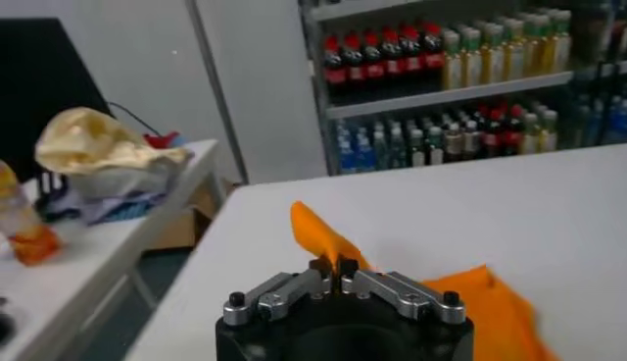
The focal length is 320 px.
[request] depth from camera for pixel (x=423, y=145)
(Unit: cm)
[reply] approximately 134.1 centimeters
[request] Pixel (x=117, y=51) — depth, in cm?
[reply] approximately 179.7 centimeters
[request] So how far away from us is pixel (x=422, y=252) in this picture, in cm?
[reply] approximately 42.5 centimeters
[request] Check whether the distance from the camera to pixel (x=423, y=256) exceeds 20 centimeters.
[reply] yes
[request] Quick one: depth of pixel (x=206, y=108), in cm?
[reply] approximately 191.6 centimeters
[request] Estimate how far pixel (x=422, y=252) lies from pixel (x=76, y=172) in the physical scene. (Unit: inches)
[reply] approximately 26.7 inches
